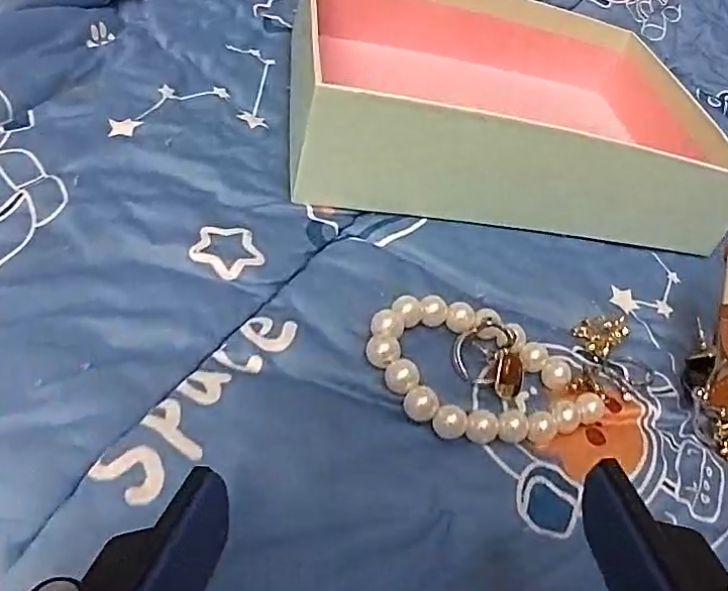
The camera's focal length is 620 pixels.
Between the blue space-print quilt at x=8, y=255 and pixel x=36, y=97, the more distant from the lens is pixel x=36, y=97.
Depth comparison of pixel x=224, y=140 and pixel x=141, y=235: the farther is pixel x=224, y=140.
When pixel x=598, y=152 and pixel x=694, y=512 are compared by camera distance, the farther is pixel x=598, y=152.
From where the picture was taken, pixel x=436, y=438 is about 16.4 centimeters away.
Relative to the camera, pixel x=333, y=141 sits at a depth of 20.1 centimeters.
